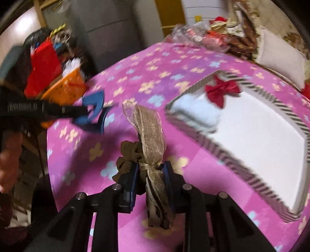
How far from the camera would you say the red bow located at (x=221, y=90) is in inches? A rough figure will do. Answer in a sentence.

The depth of the red bow located at (x=221, y=90) is 10 in.

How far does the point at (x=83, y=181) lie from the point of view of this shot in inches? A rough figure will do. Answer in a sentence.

The z-distance from the camera to the point at (x=83, y=181) is 7 in.

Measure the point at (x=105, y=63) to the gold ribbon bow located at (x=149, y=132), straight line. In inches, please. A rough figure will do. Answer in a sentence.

A straight line from the point at (x=105, y=63) to the gold ribbon bow located at (x=149, y=132) would be 49 in long.

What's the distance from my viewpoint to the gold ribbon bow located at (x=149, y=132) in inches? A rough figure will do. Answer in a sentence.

Seen from the camera, the gold ribbon bow located at (x=149, y=132) lies at a depth of 4 in.

